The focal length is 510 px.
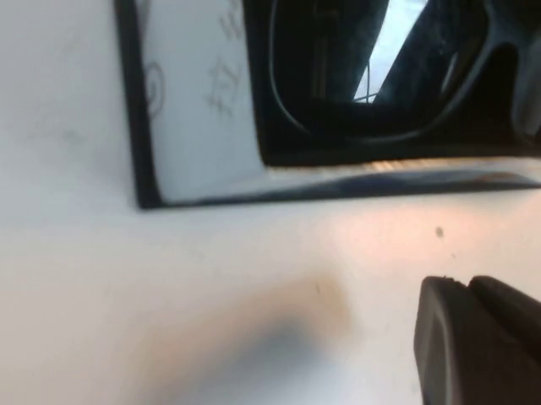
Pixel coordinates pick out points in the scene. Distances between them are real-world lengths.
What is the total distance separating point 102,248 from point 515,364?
0.248 feet

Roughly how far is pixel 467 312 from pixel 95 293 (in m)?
0.070

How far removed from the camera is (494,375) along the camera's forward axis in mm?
75

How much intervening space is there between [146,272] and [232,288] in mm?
21

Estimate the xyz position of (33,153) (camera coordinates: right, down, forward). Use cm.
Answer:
(-4.4, -1.0, 9.6)

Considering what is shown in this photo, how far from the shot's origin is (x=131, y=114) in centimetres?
10.7

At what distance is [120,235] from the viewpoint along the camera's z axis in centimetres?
10.3

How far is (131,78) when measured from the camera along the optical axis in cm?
10.6

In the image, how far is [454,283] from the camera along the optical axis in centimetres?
10.8

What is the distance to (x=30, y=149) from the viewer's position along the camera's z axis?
0.096 m

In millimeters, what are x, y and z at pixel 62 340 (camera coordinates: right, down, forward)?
(-38, 24, 95)

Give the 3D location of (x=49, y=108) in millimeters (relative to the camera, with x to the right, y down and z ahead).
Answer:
(-42, -19, 98)

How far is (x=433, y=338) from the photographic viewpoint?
101 mm

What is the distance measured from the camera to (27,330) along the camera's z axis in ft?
0.301

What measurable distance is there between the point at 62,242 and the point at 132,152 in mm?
23

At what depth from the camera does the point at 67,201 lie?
9.8cm

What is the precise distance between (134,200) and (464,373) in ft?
0.227

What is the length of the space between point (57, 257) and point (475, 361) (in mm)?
75
